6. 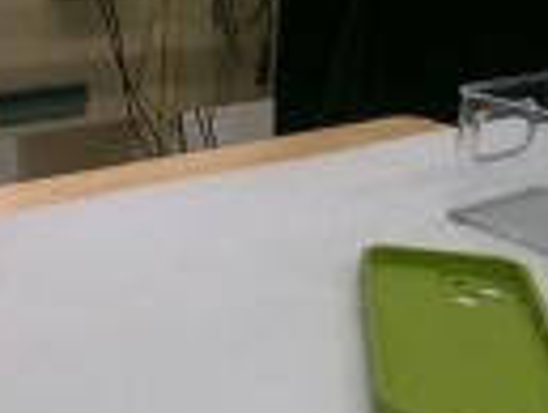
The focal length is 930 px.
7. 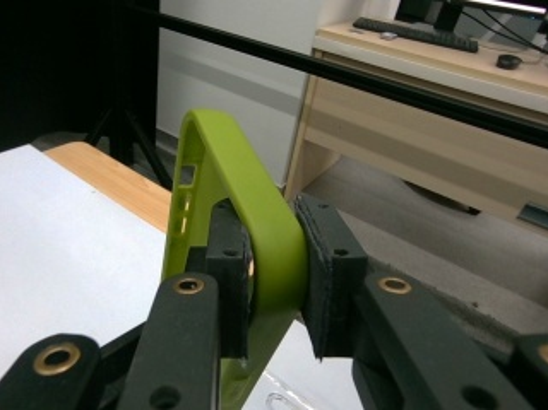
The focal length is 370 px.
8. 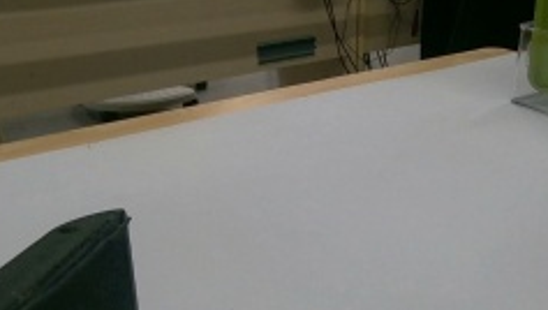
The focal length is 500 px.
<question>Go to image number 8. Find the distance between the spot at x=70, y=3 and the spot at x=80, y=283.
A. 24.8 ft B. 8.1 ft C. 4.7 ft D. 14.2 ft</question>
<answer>C.</answer>
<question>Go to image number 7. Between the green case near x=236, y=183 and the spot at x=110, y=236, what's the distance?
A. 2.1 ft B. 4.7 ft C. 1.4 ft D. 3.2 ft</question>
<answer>C.</answer>
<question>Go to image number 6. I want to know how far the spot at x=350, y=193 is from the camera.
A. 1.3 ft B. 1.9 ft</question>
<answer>B.</answer>
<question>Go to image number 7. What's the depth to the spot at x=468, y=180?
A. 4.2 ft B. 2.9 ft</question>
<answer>A.</answer>
